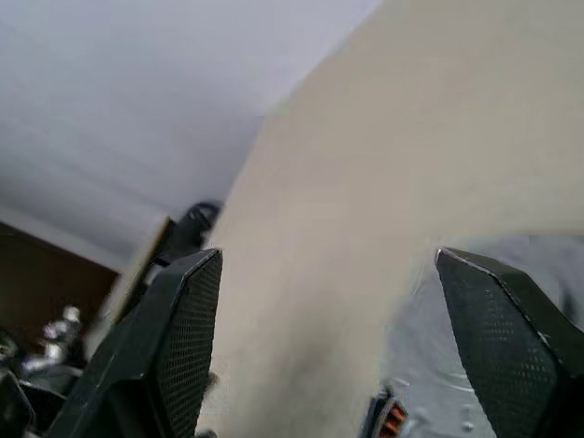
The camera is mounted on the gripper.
closest to lens, point column 171, row 346 or point column 360, row 402: Point column 171, row 346
point column 213, row 282 depth from viewpoint: 10cm
depth reading for point column 462, row 332: 9cm
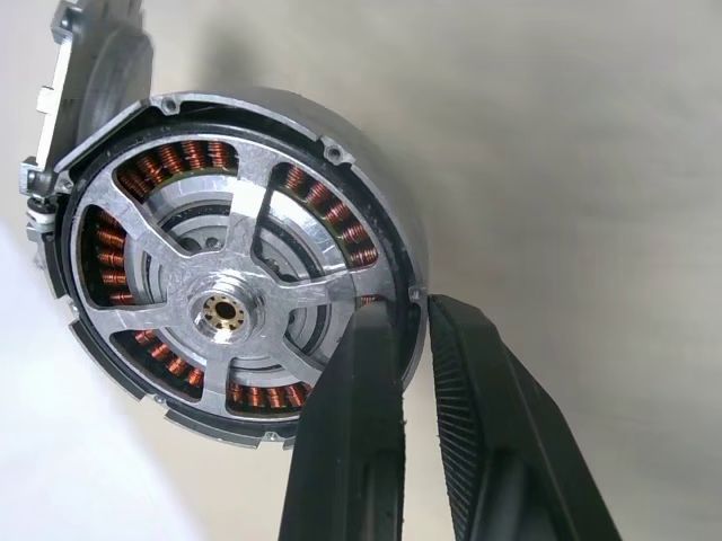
closest to lens, point column 107, row 306 or point column 342, row 168: Point column 342, row 168
point column 129, row 19 depth from viewpoint: 11cm
depth reading for point column 424, row 290: 10cm
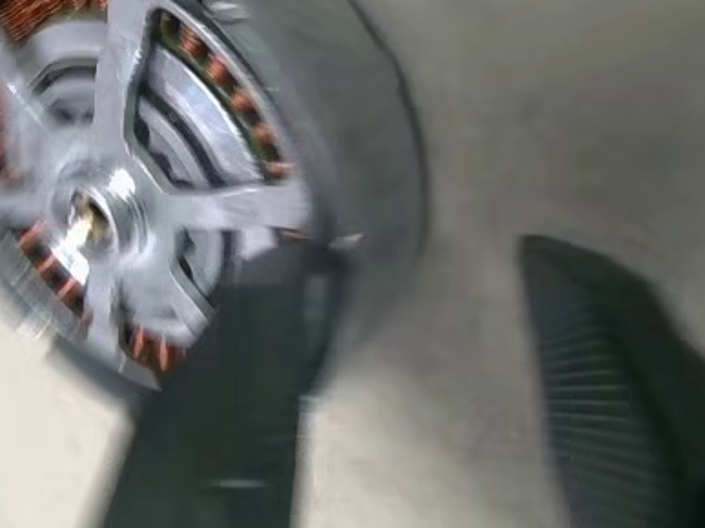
closest to lens, point column 456, row 330 or point column 275, row 162: Point column 275, row 162
point column 643, row 64 depth from viewpoint: 9cm
depth reading for point column 354, row 106: 10cm
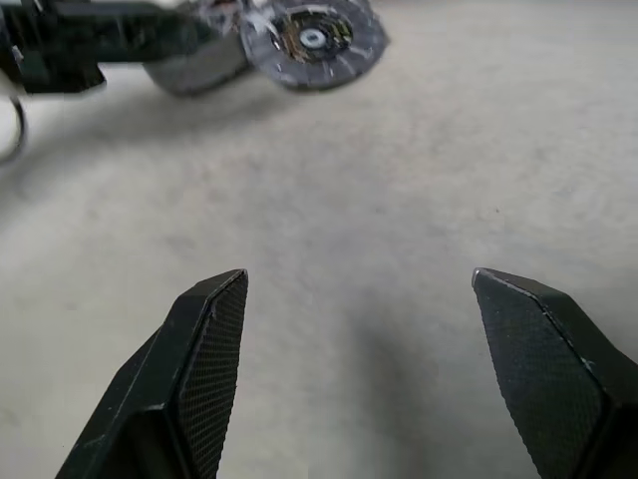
closest to lens, point column 46, row 84 or point column 611, row 375: Point column 611, row 375
point column 348, row 261 depth from viewpoint: 16cm
depth reading for point column 272, row 120: 21cm
